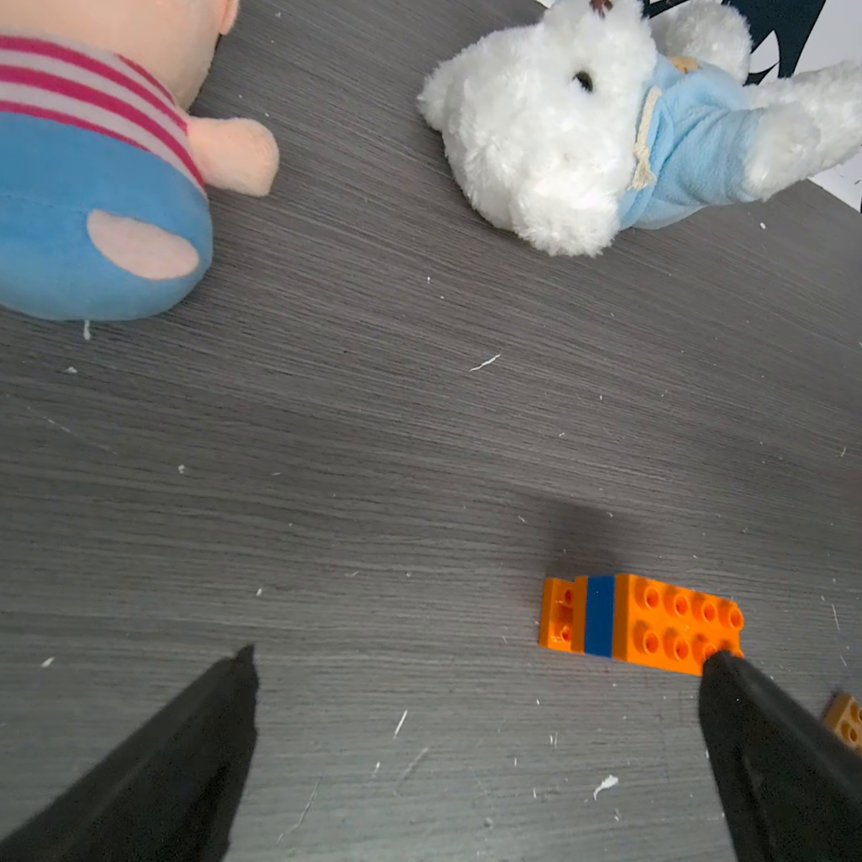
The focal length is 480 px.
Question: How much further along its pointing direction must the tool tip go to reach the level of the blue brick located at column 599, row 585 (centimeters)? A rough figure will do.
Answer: 10

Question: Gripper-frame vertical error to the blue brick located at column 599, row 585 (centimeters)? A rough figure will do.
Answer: 7 down

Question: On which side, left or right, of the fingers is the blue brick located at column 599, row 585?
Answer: right

